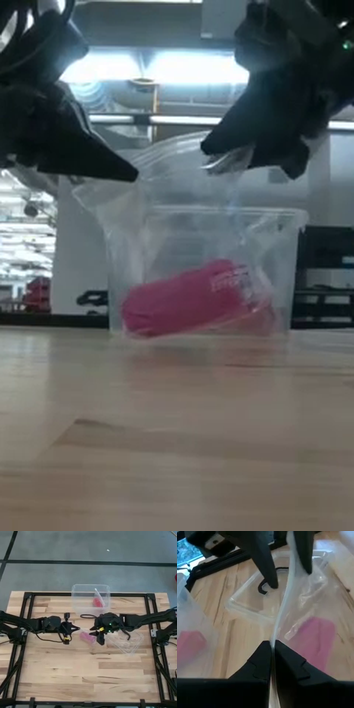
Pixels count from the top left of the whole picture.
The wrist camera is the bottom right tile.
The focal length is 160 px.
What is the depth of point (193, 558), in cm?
324.0
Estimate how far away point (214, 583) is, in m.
0.552
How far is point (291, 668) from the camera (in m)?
0.065
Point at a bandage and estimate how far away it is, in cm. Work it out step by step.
Position in the image: (315, 637)
Opposite edges: (299, 626), (331, 650)
Span in the image = √((331 - 299)² + (650 - 626)²) = 40 px
Actual span ≈ 6.8 cm
Depth = focal length · actual span / span in the image = 160 · 6.8 / 40 = 27.2 cm
